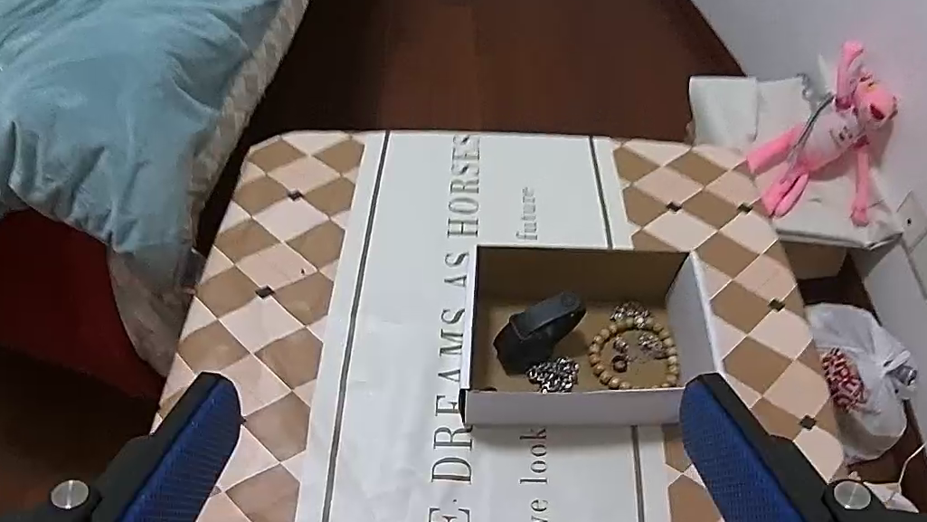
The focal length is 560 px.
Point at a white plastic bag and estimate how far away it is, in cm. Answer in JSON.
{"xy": [865, 373], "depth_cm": 65.0}
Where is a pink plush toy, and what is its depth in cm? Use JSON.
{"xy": [828, 142], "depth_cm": 84.9}
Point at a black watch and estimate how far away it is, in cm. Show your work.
Location: (539, 323)
Opposite edges: (496, 357), (583, 303)
Size in the image = sqrt((583 - 496)**2 + (357 - 303)**2) = 102 px
Actual size ~ 7.7 cm
Depth = focal length * actual size / size in the image = 560 * 7.7 / 102 = 42.3 cm
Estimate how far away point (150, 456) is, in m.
0.077
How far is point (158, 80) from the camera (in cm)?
49.4
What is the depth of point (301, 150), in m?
0.595
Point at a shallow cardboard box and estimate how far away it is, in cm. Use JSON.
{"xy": [702, 327], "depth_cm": 37.4}
